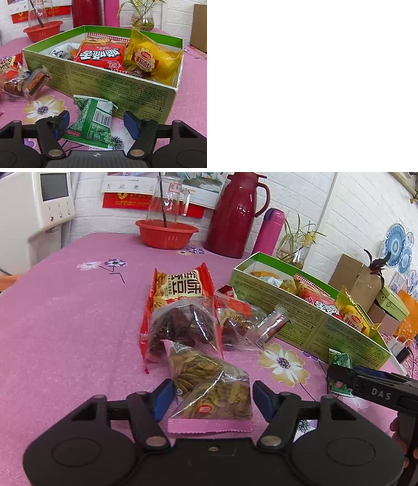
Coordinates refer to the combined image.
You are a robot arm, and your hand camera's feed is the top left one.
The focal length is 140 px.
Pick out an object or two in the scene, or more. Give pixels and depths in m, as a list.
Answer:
- green cardboard box (106, 81): 0.158 m
- plant vase (142, 18): 0.532 m
- green snack pack (93, 121): 0.147 m

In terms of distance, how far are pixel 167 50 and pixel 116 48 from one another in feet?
0.276

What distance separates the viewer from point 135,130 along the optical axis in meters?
0.099

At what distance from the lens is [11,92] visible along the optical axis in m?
0.198

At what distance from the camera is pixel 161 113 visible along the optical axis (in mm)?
140

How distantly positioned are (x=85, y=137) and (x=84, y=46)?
0.495 ft

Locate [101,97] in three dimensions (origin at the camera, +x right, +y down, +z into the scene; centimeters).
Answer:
(-0.3, 1.7, 17.8)

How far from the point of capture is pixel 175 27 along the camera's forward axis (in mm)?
650

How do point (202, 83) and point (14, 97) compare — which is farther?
point (202, 83)

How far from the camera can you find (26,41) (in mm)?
569

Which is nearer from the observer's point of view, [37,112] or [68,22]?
[37,112]

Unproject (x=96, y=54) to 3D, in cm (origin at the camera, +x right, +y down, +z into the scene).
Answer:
(-1.0, -4.6, 20.9)

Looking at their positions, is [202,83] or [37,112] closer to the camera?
[37,112]

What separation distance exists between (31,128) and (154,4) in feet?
2.216

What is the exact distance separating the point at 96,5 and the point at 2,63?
1.421ft

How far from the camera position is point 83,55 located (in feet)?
0.687

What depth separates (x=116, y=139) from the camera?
155mm

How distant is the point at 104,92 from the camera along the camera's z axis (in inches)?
6.66
